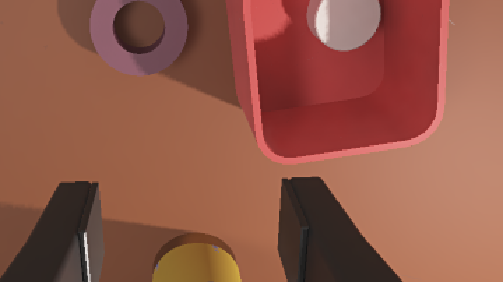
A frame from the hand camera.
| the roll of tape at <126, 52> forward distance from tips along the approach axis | 10 inches |
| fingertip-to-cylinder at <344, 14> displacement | right by 4 inches, then up by 0 inches, then forward by 10 inches |
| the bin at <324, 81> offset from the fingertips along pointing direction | 10 inches |
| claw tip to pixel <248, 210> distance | 12 inches |
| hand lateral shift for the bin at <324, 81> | right by 4 inches |
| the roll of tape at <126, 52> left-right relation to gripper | left |
